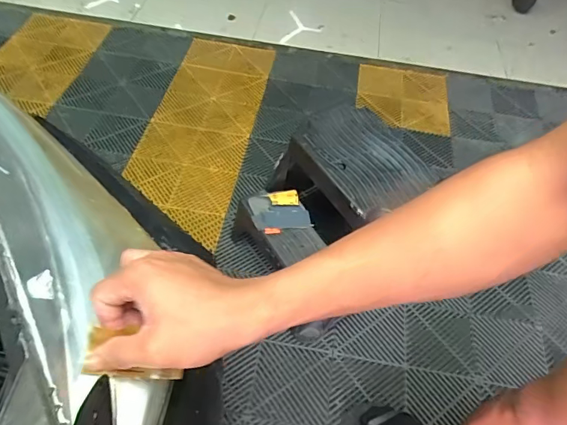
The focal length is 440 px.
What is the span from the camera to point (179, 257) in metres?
0.346

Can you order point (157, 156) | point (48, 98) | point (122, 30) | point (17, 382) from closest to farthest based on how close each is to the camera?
point (17, 382) → point (157, 156) → point (48, 98) → point (122, 30)

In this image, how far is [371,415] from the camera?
1.102m

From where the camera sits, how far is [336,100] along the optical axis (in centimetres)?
191.0

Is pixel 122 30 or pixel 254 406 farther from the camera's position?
pixel 122 30

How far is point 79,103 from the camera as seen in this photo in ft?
5.689

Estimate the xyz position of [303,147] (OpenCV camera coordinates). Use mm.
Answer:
(52, -167, 1144)

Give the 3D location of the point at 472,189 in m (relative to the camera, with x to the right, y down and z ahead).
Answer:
(0.139, -0.017, 0.325)

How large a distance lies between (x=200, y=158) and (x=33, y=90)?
76.6 centimetres

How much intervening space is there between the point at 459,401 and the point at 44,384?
3.699 ft

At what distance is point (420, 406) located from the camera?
1.146 meters

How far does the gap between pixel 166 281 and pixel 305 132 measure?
2.862ft

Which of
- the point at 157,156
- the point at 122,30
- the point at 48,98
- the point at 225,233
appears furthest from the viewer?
the point at 122,30

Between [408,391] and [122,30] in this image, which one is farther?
[122,30]

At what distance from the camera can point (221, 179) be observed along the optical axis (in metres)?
1.591

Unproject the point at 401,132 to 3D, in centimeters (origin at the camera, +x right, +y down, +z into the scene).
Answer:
(48.4, -32.6, 180.8)

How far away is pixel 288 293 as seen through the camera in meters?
0.319

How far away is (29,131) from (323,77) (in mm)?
1585

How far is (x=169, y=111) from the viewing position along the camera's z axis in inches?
70.29

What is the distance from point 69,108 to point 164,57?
0.514 m

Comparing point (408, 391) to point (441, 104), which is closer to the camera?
point (408, 391)

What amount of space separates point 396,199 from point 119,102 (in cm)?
127.1

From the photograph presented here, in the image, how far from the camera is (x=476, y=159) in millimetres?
1786
